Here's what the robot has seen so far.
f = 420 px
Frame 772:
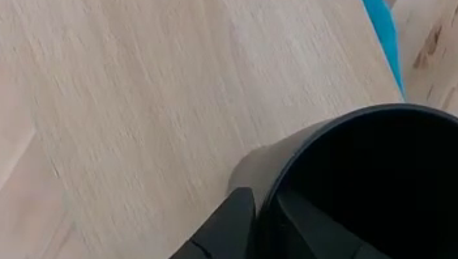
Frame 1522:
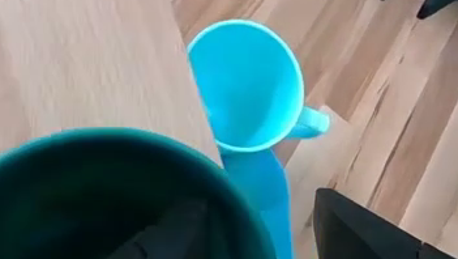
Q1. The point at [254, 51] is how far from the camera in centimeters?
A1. 29.5 centimeters

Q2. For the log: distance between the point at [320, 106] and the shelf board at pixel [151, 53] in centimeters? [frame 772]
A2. 9.8 centimeters

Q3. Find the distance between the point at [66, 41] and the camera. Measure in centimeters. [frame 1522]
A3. 18.8 centimeters

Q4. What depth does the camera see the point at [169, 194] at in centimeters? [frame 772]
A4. 22.6 centimeters

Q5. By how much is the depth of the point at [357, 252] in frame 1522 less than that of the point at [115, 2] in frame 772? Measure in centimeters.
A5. 15.0 centimeters

